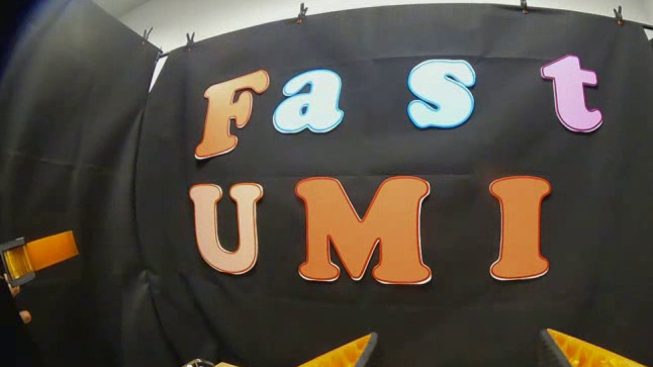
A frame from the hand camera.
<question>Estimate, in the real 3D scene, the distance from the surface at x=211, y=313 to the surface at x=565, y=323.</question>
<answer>98.2 centimetres</answer>
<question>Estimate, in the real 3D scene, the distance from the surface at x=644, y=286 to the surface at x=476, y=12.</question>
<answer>100.7 centimetres</answer>
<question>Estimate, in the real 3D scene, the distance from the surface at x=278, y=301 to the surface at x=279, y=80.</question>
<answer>67.2 centimetres</answer>
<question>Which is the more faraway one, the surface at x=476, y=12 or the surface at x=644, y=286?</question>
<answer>the surface at x=476, y=12</answer>
